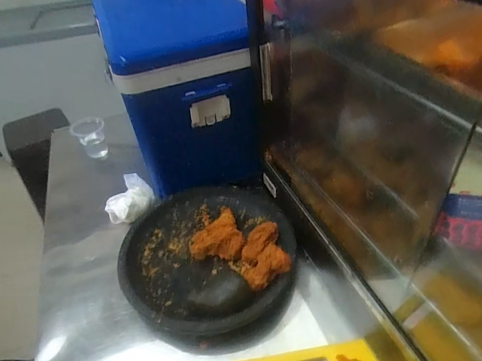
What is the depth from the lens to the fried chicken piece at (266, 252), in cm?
66.8
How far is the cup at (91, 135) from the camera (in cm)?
103.5
